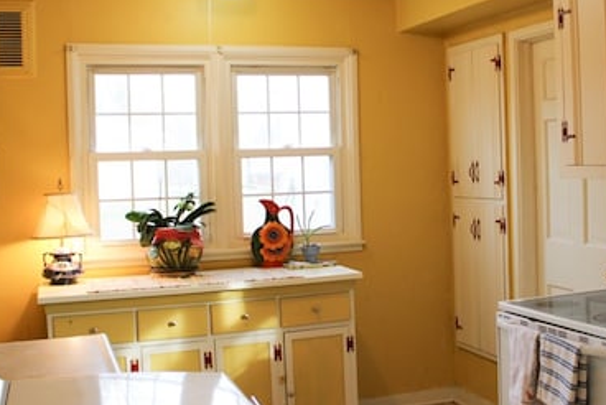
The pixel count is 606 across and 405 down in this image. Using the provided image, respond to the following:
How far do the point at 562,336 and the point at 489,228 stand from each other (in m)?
1.76

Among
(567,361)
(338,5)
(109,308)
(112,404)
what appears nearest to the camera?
(112,404)

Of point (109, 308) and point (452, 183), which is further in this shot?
point (452, 183)

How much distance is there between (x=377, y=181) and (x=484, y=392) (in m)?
1.36

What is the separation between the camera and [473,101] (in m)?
4.60

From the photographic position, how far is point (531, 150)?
13.7 ft

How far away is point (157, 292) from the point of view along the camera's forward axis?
398cm

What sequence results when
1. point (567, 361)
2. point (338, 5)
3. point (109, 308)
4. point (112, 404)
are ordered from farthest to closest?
1. point (338, 5)
2. point (109, 308)
3. point (567, 361)
4. point (112, 404)

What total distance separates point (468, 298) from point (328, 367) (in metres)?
1.03

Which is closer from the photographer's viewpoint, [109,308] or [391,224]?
[109,308]

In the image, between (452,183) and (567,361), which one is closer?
(567,361)

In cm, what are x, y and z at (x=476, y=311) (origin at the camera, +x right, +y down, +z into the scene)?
(100, 63, 468)

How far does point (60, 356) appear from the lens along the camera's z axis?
270 cm

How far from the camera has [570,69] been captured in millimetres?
3182

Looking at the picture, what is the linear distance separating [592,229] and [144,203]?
7.70ft

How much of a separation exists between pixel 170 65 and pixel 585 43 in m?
2.31

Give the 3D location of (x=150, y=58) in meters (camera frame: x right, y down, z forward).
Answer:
(-0.81, -0.77, 4.48)

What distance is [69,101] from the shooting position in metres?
4.38

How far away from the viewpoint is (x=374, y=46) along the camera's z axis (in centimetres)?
482

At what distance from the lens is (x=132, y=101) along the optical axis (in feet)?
14.9

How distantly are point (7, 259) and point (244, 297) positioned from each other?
3.98ft

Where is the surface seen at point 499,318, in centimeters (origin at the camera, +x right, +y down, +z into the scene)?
(76, 45, 315)

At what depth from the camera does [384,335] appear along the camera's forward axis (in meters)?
4.89
